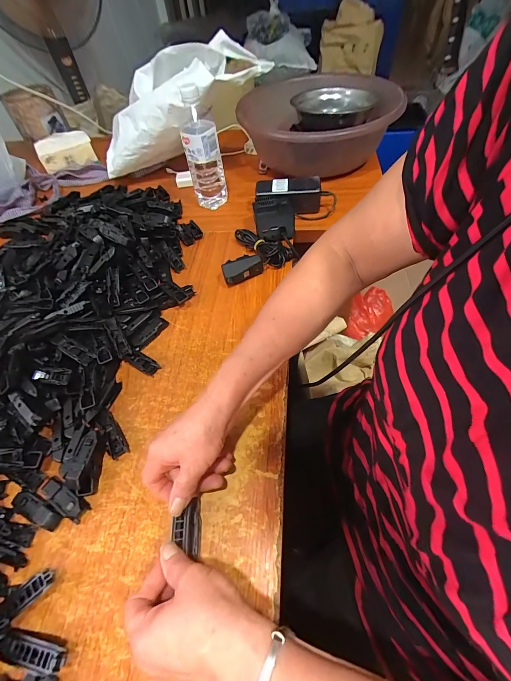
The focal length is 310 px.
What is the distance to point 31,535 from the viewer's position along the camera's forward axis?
338mm

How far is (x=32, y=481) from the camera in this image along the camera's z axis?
368 mm

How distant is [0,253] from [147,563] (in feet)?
1.99

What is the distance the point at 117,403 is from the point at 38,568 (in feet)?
0.61

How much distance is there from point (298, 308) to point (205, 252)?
0.33 metres

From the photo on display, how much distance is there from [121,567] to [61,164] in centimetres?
92.7

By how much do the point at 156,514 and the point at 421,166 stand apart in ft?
1.36

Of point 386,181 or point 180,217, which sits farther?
point 180,217

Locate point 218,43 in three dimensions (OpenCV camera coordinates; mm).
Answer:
(-66, -532, 553)

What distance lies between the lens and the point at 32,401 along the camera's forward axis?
38.8cm

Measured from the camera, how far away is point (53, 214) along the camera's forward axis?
68.6cm

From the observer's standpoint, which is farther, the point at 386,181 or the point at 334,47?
the point at 334,47

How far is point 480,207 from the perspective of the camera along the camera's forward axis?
7.78 inches

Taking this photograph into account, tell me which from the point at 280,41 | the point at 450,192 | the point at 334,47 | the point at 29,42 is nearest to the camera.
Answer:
the point at 450,192

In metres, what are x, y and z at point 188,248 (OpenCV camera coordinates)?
(-0.129, -0.178, 0.598)

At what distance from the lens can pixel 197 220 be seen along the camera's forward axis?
2.113ft

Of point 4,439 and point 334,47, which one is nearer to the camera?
point 4,439

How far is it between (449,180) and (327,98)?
29.10 inches

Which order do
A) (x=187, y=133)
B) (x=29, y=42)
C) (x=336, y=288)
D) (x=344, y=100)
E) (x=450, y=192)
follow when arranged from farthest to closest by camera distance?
(x=29, y=42) > (x=344, y=100) > (x=187, y=133) > (x=336, y=288) > (x=450, y=192)

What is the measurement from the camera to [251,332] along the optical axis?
33.1 centimetres

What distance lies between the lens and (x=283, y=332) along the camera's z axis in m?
0.33

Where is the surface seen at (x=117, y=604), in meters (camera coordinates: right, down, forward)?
(-0.134, 0.258, 0.301)

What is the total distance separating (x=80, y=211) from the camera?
0.66m
